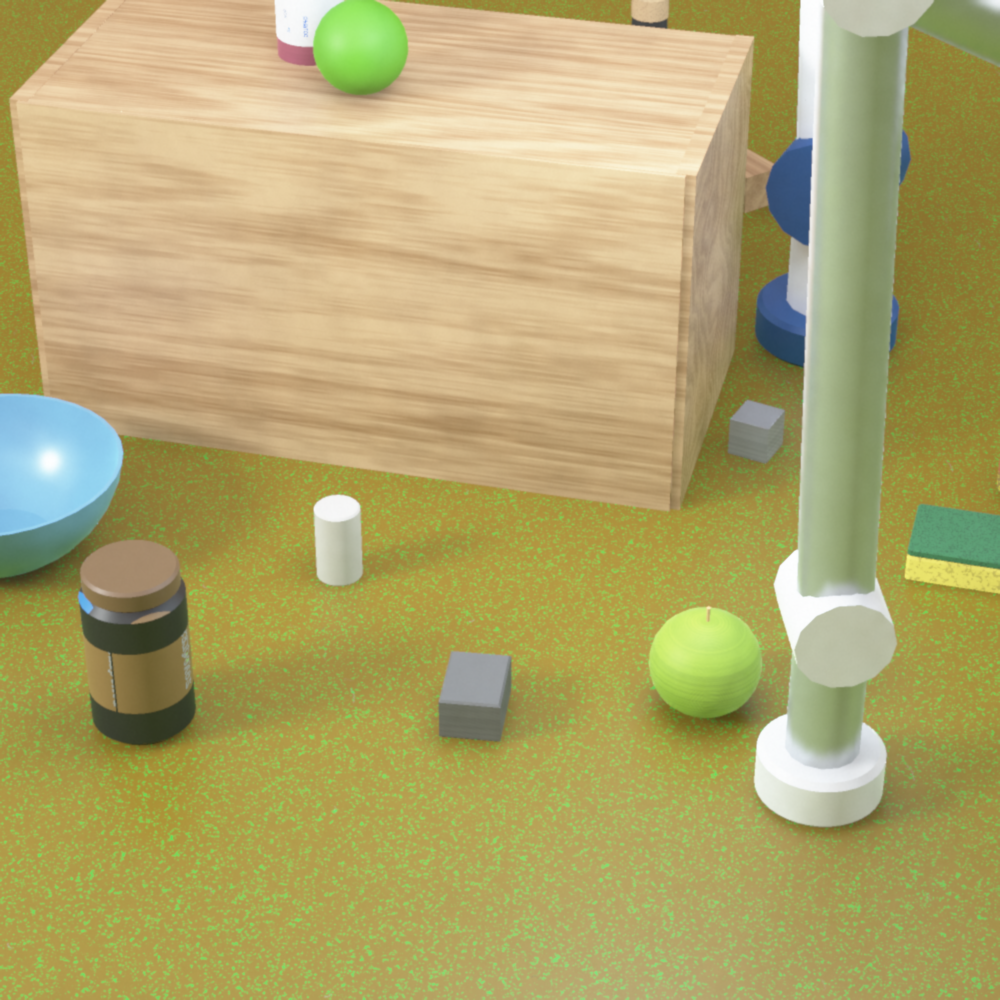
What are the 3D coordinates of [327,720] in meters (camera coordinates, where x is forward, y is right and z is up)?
(1.596, -0.111, -0.141)

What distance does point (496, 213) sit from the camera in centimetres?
169.8

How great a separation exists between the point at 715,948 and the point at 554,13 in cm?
136.5

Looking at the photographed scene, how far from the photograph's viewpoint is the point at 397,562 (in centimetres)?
174.2

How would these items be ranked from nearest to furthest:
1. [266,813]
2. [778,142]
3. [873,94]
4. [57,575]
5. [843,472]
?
[873,94] → [843,472] → [266,813] → [57,575] → [778,142]

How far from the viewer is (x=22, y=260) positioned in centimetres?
211.2

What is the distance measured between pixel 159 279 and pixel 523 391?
0.276 m

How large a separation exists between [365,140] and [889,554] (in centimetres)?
46.6

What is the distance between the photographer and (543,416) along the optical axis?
1.778 m

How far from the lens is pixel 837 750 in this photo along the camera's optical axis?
58.85 inches

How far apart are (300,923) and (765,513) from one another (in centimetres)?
52.4

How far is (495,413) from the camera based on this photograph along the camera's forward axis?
1787mm

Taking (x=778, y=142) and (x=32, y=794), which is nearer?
(x=32, y=794)

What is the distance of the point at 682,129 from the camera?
67.30 inches

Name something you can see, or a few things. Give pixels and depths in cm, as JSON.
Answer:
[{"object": "jar", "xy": [137, 642], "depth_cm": 152.3}, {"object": "ball", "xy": [360, 46], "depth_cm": 171.0}]

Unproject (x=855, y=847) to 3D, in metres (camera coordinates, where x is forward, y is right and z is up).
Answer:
(1.496, 0.214, -0.209)

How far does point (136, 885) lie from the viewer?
4.813ft

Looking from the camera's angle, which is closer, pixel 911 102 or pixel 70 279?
pixel 70 279
